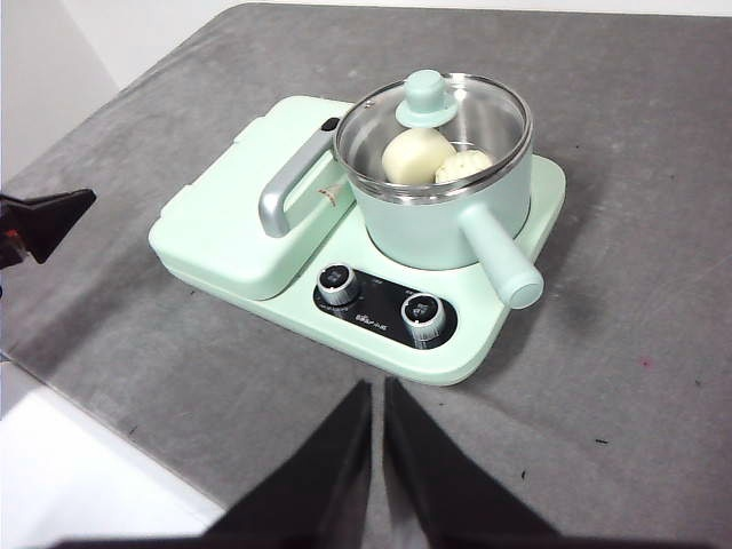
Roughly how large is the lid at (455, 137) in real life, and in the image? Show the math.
Physical size ≈ 15.5 cm
Edges: (335, 137), (531, 137)
Size in the image = 531 - 335 = 196 px
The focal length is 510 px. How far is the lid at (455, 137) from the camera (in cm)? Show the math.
Depth = focal length * physical size / size in the image = 510 * 15.5 / 196 = 40.3 cm
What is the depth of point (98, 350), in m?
0.549
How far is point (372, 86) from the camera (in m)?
0.750
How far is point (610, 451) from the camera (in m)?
0.373
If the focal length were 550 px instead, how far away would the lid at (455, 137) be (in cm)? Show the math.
Depth = focal length * physical size / size in the image = 550 * 15.5 / 196 = 43.5 cm
